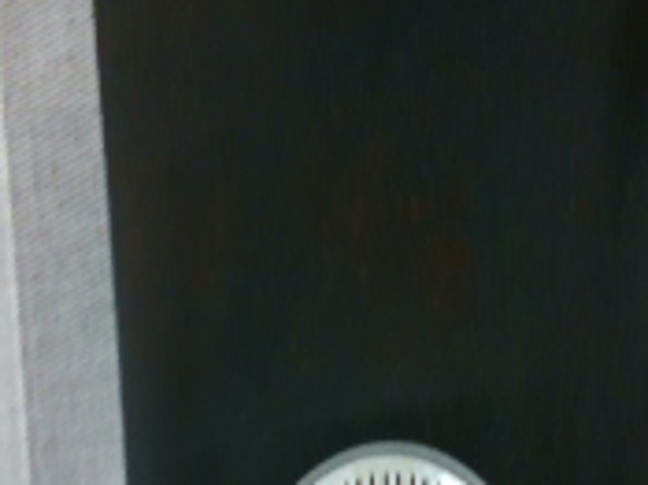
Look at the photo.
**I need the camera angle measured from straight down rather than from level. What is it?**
6°

